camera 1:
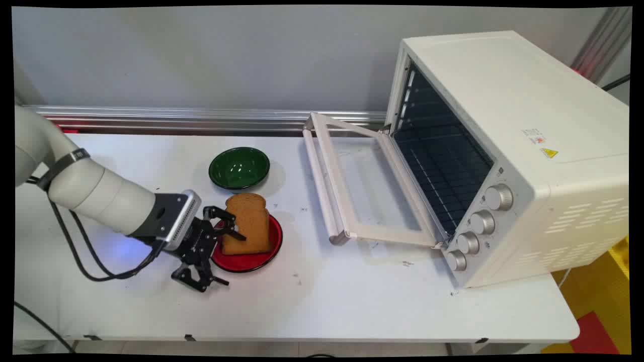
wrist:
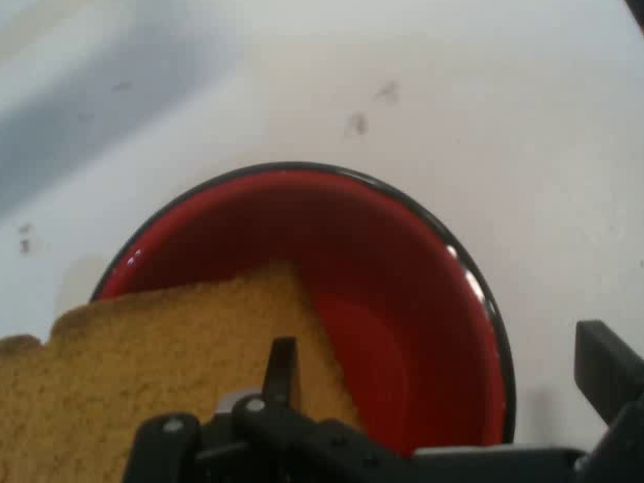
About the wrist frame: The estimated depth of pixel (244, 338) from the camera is 21.8 cm.
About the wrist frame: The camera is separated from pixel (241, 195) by 24.1 cm.
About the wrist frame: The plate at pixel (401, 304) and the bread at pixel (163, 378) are 10.0 cm apart.
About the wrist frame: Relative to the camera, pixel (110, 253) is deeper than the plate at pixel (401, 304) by 5.2 cm.
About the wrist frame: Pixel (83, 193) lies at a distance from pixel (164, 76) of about 7.2 cm.
